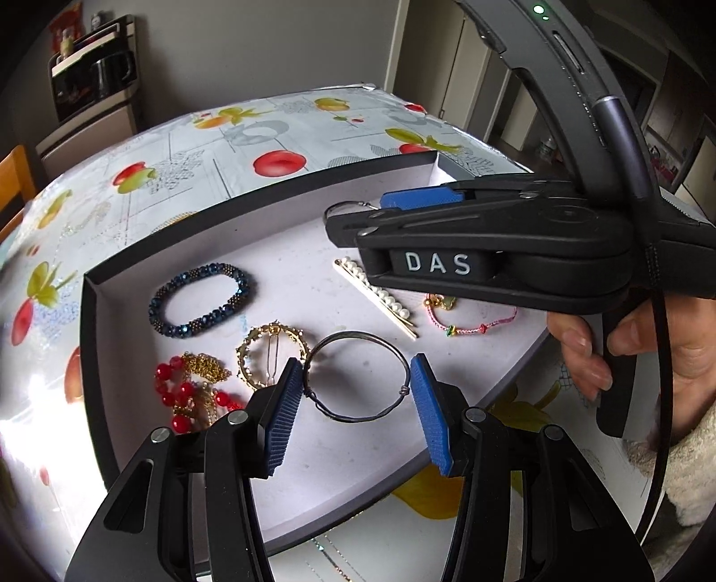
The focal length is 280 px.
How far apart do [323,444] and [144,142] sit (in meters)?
0.488

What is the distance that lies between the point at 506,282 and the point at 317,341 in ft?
0.349

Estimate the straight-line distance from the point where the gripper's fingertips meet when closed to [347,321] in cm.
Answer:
3.3

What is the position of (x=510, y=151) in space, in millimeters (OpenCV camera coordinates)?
(1637, -1557, 2345)

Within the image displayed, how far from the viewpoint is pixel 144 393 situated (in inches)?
4.44

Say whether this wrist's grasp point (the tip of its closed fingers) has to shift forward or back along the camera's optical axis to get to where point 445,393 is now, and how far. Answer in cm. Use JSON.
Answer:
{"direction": "back", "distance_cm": 4.1}

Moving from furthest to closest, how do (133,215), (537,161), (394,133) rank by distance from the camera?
(537,161) → (394,133) → (133,215)

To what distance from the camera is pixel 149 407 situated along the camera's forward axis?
0.359ft

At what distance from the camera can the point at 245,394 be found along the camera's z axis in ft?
0.409

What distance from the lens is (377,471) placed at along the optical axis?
4.40 inches

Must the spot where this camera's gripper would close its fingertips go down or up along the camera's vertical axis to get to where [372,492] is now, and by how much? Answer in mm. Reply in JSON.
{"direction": "down", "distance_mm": 33}

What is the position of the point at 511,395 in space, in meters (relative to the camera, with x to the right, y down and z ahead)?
(0.093, 0.060, 0.141)

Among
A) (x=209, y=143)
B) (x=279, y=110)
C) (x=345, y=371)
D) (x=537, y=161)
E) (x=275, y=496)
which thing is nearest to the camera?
(x=275, y=496)

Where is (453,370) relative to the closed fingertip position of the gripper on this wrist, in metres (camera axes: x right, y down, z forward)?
(0.053, 0.007, 0.015)

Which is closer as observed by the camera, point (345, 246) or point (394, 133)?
point (345, 246)

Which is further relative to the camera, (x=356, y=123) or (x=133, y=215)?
(x=356, y=123)

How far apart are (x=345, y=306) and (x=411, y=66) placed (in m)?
2.154

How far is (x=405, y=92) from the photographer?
1.652 m

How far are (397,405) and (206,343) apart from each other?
4.29 inches

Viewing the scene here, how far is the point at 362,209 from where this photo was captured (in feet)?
0.704

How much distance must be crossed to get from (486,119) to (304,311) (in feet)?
8.534

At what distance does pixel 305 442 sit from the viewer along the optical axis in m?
0.116

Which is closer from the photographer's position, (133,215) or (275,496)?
(275,496)

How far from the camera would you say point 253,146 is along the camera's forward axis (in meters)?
0.273

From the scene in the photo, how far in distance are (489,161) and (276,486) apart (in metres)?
0.418

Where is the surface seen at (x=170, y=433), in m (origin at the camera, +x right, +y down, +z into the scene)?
(-0.058, 0.042, 0.063)

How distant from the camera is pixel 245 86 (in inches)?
35.77
